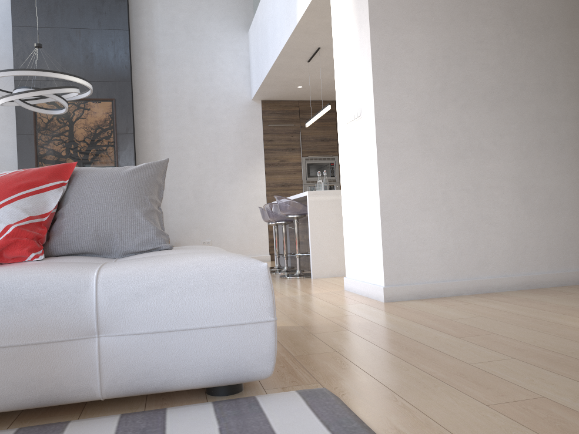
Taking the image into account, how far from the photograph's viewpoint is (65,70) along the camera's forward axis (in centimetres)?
716

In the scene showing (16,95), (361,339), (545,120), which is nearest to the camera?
(361,339)

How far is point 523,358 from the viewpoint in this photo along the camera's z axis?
1833mm

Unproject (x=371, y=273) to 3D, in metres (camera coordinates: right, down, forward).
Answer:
(0.56, 0.38, 3.51)

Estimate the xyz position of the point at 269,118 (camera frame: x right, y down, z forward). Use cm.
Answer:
(-31, -153, 809)

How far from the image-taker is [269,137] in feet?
26.5

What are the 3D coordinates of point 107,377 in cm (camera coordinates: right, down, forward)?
(-50, 44, 144)

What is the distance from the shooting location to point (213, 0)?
313 inches

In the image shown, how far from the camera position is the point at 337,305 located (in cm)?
327

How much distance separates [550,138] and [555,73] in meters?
0.46

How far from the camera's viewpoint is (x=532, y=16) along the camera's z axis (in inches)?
142

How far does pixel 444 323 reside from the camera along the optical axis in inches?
99.1

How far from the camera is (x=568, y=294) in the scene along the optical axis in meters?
3.21

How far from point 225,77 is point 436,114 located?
514 cm

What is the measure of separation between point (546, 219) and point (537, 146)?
1.67 feet

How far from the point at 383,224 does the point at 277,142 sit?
499 centimetres

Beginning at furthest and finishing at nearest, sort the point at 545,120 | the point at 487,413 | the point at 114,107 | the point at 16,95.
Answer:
the point at 114,107, the point at 16,95, the point at 545,120, the point at 487,413

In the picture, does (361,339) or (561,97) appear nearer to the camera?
(361,339)

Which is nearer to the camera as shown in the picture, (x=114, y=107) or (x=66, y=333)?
(x=66, y=333)

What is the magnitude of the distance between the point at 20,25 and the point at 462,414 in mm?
7655

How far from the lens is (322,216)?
5064mm

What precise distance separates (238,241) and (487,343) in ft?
19.9

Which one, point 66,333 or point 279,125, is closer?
point 66,333
